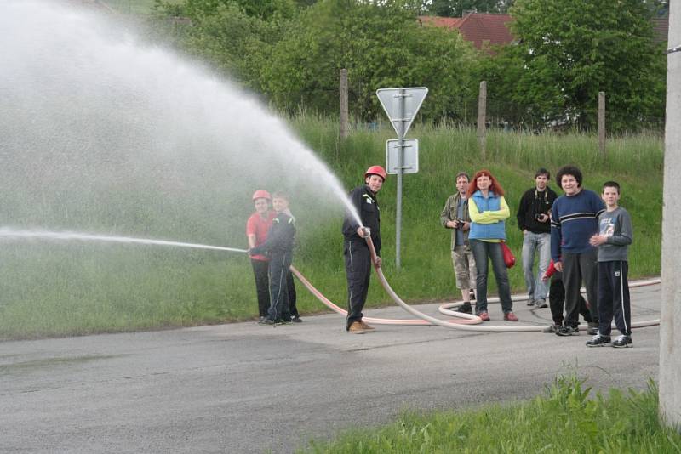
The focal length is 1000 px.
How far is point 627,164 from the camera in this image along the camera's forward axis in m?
28.7

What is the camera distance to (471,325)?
38.6 feet

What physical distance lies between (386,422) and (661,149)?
25.8 metres

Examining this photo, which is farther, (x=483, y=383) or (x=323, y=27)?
(x=323, y=27)

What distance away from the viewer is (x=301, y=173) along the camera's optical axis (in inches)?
836

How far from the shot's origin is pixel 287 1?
226ft

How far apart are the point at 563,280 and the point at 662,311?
5186 millimetres

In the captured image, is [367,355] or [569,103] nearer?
[367,355]

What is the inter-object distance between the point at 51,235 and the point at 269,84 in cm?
2380

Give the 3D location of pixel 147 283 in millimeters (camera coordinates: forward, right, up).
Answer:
(14539, -2793, -820)

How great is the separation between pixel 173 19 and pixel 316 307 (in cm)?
4525

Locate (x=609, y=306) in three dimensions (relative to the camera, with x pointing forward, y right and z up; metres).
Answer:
(10.14, 2.72, -0.80)

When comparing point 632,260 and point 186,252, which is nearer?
point 186,252

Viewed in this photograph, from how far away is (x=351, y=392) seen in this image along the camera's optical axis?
25.2 feet

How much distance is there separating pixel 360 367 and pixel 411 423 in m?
2.70

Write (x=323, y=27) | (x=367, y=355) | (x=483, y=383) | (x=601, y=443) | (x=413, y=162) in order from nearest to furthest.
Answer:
(x=601, y=443) < (x=483, y=383) < (x=367, y=355) < (x=413, y=162) < (x=323, y=27)

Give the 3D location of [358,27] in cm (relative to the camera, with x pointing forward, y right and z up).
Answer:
(3853, 70, 766)

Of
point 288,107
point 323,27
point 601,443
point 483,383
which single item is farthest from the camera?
point 323,27

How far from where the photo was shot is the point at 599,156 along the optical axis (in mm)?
28000

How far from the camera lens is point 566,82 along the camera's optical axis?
51.7 meters

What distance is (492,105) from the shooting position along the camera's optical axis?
27.9 m

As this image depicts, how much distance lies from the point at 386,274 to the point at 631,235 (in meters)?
7.48

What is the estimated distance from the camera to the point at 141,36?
17.9 meters
